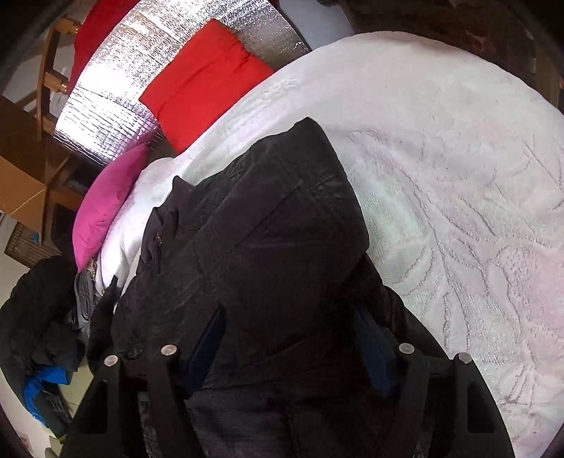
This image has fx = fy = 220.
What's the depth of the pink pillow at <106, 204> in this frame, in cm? It's roughly 39.7 cm from the lens.
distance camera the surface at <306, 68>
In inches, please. Approximately 11.9 in.
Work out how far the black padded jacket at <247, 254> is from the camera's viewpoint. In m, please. 0.141 m.
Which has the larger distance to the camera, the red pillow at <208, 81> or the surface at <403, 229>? The red pillow at <208, 81> is more distant.
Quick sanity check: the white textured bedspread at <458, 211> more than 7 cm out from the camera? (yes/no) Yes.
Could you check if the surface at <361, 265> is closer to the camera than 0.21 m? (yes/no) Yes.
